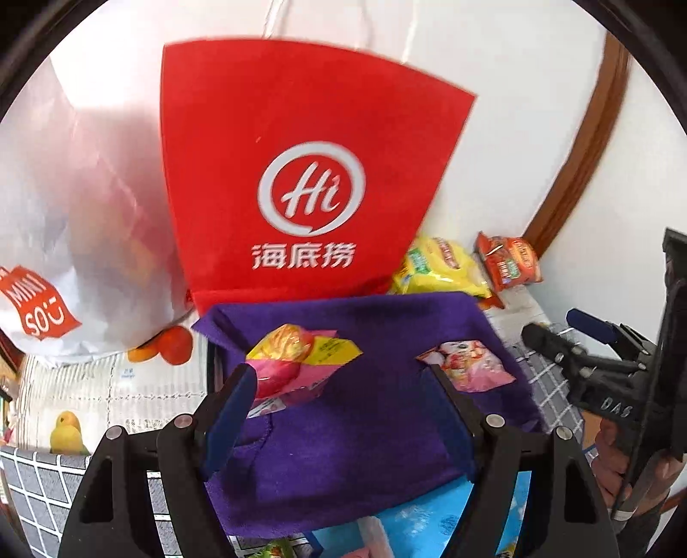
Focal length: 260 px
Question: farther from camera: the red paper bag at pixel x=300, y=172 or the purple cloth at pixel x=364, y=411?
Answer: The farther one is the purple cloth.

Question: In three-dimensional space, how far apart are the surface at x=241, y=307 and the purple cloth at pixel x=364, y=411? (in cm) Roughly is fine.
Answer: They're about 16 cm apart.

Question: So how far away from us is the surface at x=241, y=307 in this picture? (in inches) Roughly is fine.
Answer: It's about 10 in away.

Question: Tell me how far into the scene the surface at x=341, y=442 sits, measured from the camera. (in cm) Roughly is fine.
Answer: That's 21 cm.

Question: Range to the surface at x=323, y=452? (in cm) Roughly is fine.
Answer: About 20 cm from the camera.

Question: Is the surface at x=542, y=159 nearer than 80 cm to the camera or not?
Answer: yep

